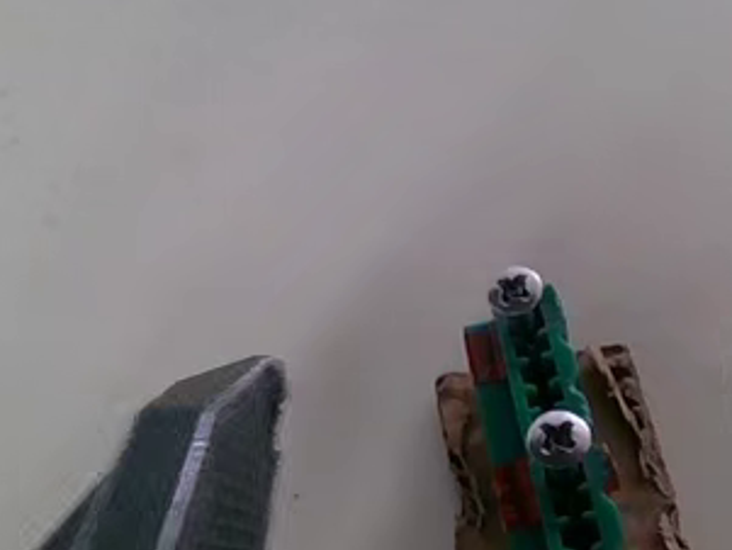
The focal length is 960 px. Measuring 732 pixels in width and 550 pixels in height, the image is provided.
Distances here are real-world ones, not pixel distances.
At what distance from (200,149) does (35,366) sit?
42mm

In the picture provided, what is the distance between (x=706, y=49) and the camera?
0.473 ft

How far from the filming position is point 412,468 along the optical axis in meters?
0.116

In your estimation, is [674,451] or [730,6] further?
[730,6]

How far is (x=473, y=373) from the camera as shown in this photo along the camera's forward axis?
112 mm

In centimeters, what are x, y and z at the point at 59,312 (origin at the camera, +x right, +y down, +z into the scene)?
(-4.4, 0.6, 14.0)

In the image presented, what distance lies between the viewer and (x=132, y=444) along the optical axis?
0.078m

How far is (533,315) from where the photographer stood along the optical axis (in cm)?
10.8

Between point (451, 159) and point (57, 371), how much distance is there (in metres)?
0.064

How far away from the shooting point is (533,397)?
0.104 meters

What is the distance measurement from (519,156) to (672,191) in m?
0.023

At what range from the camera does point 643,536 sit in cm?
9.9

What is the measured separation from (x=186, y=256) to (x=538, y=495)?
0.224ft

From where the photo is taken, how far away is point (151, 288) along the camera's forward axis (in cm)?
13.8

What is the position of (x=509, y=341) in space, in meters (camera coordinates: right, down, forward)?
(0.016, 0.008, 0.108)

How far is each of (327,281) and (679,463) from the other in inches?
2.10

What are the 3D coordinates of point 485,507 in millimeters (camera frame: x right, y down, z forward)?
(13, 26, 106)

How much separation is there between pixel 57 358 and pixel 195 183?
3.4cm

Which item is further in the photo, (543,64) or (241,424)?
(543,64)

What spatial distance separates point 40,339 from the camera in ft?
0.450
